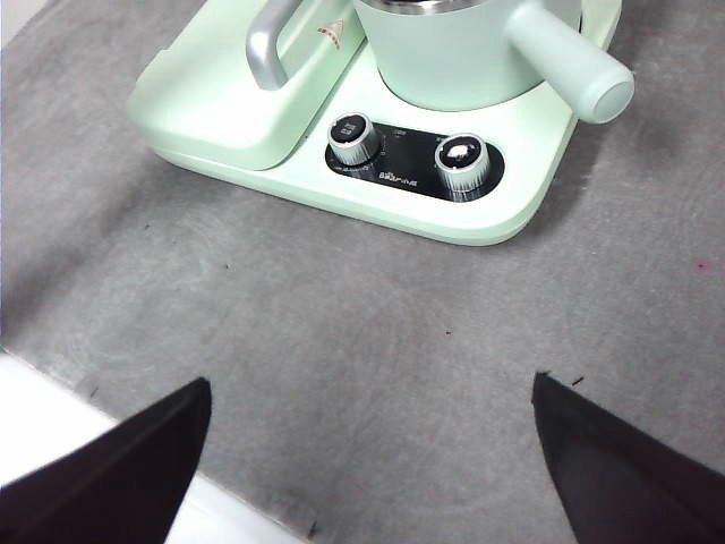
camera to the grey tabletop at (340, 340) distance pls 368 mm from the camera.
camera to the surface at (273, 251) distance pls 426 mm from the camera.
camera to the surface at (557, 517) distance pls 279 mm from the camera.
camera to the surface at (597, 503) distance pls 94 mm from the camera.
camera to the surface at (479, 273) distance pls 362 mm from the camera.
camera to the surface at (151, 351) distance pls 413 mm from the camera.
